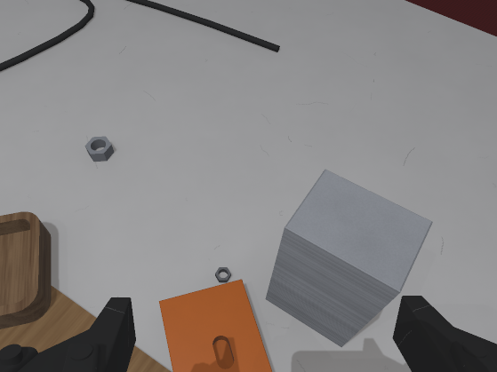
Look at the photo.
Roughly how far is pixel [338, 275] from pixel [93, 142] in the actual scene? 238 millimetres
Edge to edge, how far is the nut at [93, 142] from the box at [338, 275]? 175 millimetres
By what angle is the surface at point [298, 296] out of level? 90°
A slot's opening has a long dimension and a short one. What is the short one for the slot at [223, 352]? 10 millimetres
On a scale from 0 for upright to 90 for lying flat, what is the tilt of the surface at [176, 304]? 90°
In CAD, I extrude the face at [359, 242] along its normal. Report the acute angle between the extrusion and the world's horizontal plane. 90°
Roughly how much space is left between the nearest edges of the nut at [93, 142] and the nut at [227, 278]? 140 millimetres
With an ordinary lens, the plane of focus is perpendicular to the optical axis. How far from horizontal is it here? 36°
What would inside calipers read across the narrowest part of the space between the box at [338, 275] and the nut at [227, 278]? 29 millimetres
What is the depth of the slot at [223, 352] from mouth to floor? 10 millimetres
